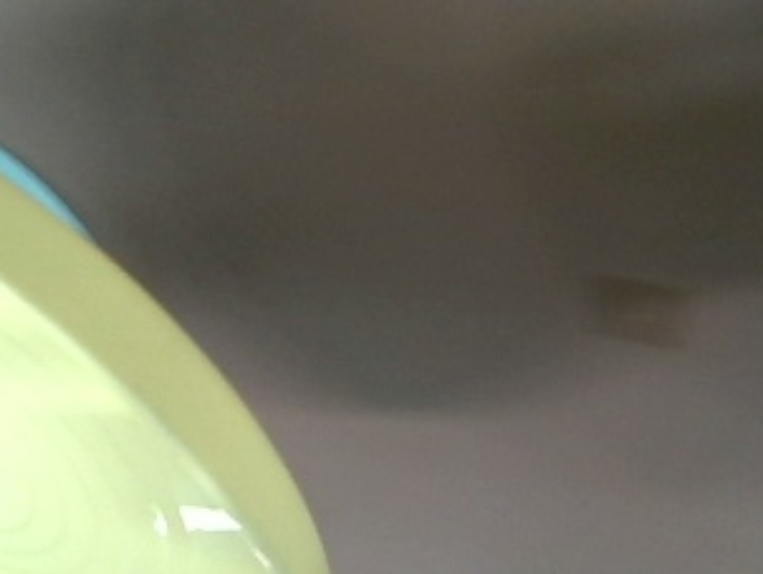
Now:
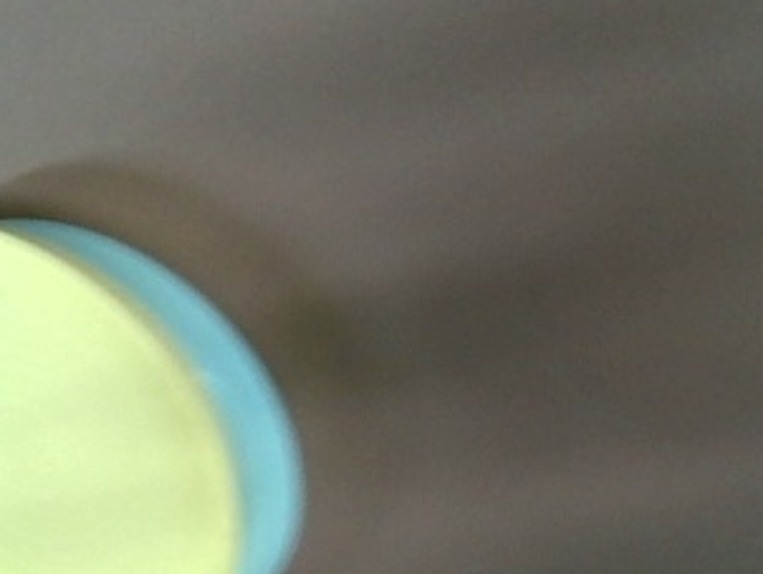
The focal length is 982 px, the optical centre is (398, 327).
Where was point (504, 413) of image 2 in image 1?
[274, 320]
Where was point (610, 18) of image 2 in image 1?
[318, 8]
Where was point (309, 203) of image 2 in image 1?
[105, 128]
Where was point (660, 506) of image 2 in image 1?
[400, 413]
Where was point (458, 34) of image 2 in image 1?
[200, 3]
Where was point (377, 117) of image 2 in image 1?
[147, 65]
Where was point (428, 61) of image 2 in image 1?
[180, 24]
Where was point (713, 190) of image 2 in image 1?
[415, 167]
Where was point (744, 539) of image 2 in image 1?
[465, 449]
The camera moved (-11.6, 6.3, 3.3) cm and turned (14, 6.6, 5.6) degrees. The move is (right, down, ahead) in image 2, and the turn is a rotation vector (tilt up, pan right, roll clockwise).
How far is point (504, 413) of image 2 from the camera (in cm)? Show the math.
In image 1: (274, 320)
Lens distortion: small
Corrected for the turn = (274, 320) rotated by (-14, -6.6, -5.6) degrees = (163, 586)
Shift in x = 163 − 504 = -341 px
Pixels from centre = 163 − 398 = -235 px
Depth = (focal length × move right − pixels from centre × move ahead) / shift = (982 × (-11.6) − (-235) × 3.3) / (-341) = (-11391.2 − (-775.5)) / (-341) = -10615.7 / (-341) = 31.1 cm
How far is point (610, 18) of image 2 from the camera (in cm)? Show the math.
In image 1: (318, 8)
Lens distortion: small
Corrected for the turn = (318, 8) rotated by (-14, -6.6, -5.6) degrees = (190, 269)
Shift in x = 190 − 610 = -420 px
Pixels from centre = 190 − 398 = -208 px
Depth = (focal length × move right − pixels from centre × move ahead) / shift = (982 × (-11.6) − (-208) × 3.3) / (-420) = (-11391.2 − (-686.4)) / (-420) = -10704.8 / (-420) = 25.5 cm
